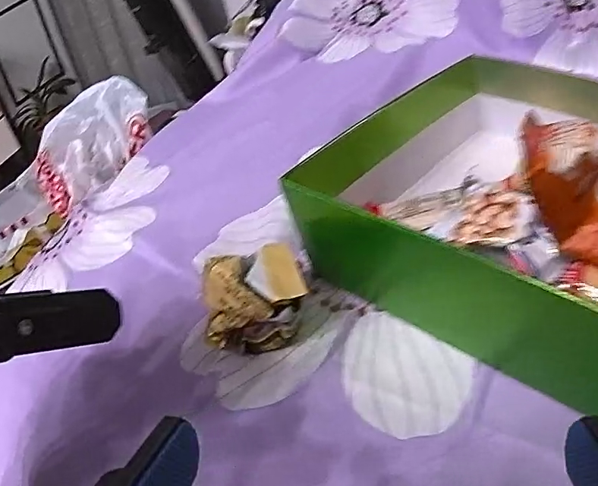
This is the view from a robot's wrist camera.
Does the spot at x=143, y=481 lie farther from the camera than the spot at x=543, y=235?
No

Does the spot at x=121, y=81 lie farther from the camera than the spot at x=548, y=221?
Yes

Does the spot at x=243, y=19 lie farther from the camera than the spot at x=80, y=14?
No

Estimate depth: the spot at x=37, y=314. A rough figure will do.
13 centimetres

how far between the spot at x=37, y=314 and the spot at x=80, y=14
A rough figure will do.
223 centimetres

